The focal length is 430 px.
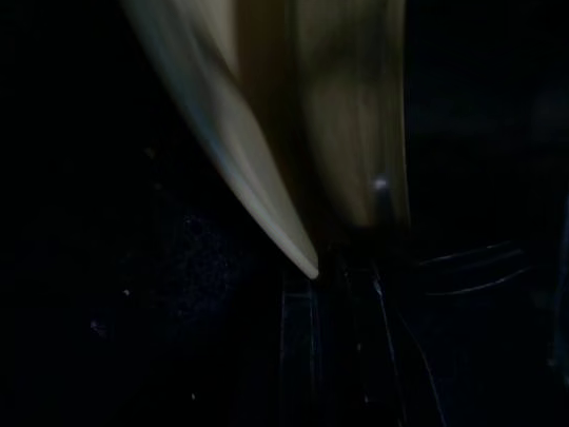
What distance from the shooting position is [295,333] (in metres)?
0.073

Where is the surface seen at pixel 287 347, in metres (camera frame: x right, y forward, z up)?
(0.000, 0.070, -0.022)

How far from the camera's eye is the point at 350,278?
83 mm

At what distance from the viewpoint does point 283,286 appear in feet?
0.269

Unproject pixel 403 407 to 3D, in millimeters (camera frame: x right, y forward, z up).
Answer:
(17, 61, -28)

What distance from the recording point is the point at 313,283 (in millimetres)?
83

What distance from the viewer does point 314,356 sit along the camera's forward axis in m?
0.069

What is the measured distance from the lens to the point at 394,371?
66 millimetres

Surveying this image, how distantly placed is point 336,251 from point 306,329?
0.017 m

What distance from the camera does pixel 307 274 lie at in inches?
3.27

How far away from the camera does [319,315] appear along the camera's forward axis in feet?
0.252

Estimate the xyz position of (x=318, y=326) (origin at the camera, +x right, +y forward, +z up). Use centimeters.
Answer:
(0.6, 7.5, -2.0)

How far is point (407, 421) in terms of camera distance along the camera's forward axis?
0.196 feet
